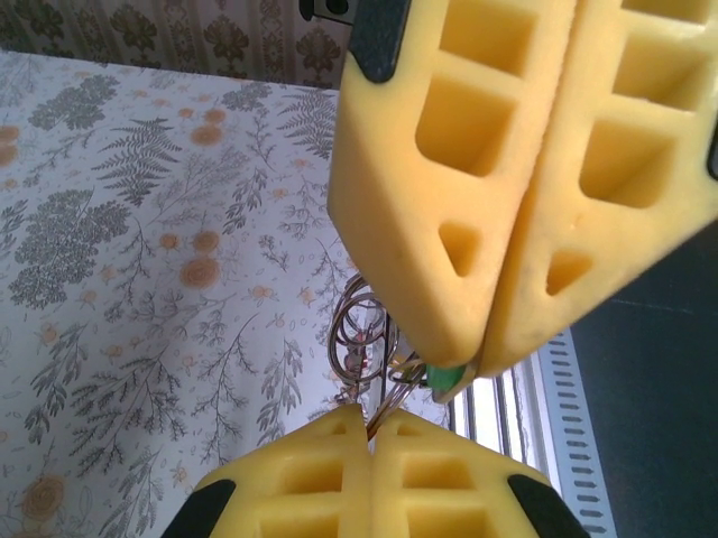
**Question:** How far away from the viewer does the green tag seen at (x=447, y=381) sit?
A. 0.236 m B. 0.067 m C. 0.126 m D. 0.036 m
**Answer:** B

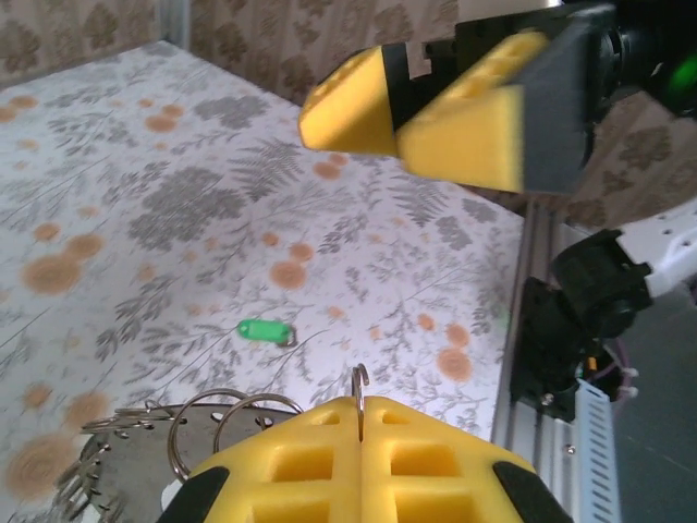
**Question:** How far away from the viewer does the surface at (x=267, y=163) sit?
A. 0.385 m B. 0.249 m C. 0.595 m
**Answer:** C

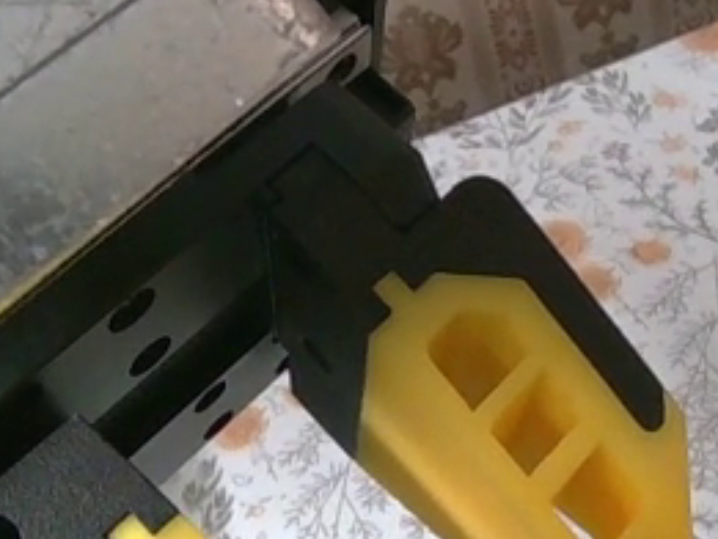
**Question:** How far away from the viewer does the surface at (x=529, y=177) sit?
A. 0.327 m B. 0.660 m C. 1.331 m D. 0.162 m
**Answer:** B

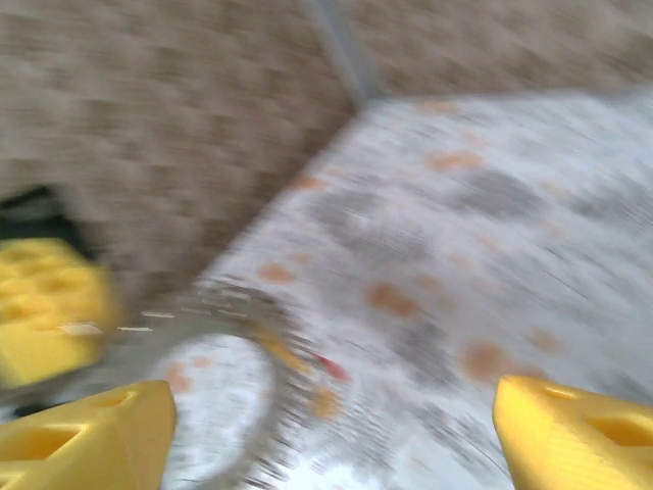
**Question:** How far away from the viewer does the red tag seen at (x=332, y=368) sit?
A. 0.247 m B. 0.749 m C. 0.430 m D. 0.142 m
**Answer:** C

